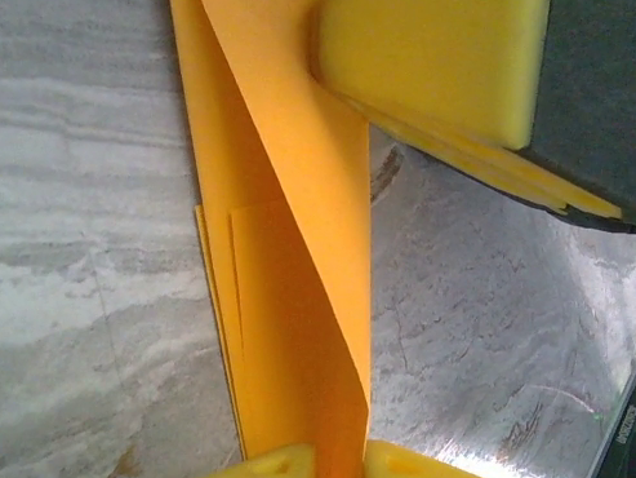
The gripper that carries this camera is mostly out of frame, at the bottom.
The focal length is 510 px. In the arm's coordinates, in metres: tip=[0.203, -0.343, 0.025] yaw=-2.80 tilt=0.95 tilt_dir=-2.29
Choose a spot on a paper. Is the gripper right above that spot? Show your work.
Paper: pixel (280, 149)
Going straight down, the gripper lands at: (334, 468)
Error right in the image ≈ -0.009 m
Error up in the image ≈ 0.057 m
Image right, in the arm's axes = (cos(yaw), sin(yaw)) = (cos(-2.80), sin(-2.80)) = (-0.942, -0.335)
Image up, in the arm's axes = (-sin(yaw), cos(yaw)) = (0.335, -0.942)
Move = error right × image right + error up × image up = -0.009 × (-0.942, -0.335) + 0.057 × (0.335, -0.942) = (0.028, -0.051) m
New position = tip + move = (0.203, -0.343) + (0.028, -0.051) = (0.231, -0.394) m
Length of the move = √(0.028² + (-0.051)²) = 0.058 m
Lined up (within 0.02 m)? 0.058 ≥ 0.02, so no
